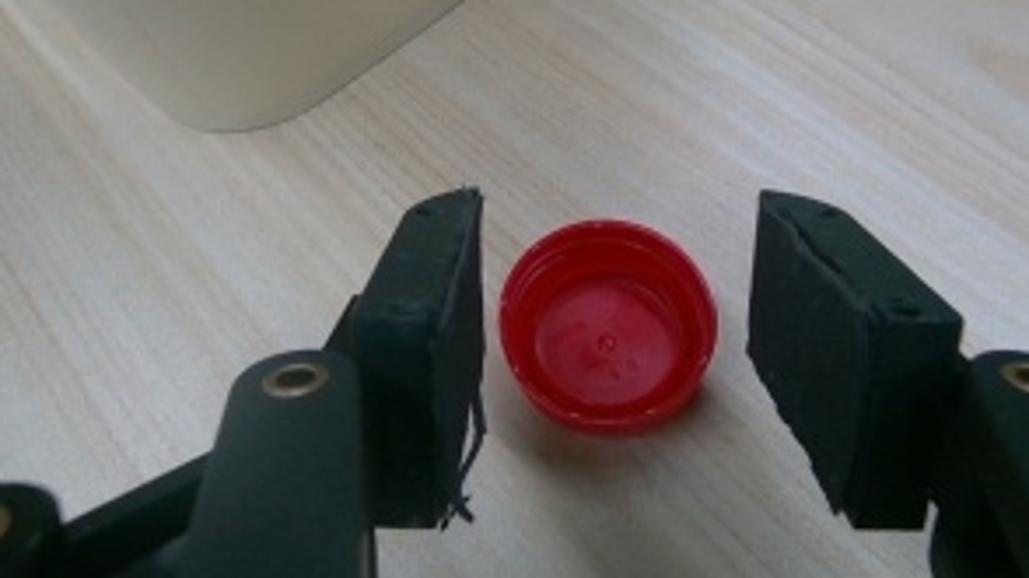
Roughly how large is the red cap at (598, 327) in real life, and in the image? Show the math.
True size ≈ 3.2 cm
Edge pixels: (502, 327), (715, 327)
Apparent size = 715 − 502 = 213 px
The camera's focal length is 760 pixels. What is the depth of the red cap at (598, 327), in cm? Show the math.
Distance from the camera = focal length × true size / apparent size = 760 × 3.2 / 213 = 11.4 cm
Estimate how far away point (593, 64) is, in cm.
15.6
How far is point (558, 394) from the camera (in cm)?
11.6
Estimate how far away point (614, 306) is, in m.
0.124
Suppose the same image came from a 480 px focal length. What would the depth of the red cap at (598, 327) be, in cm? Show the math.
Distance from the camera = focal length × true size / apparent size = 480 × 3.2 / 213 = 7.2 cm
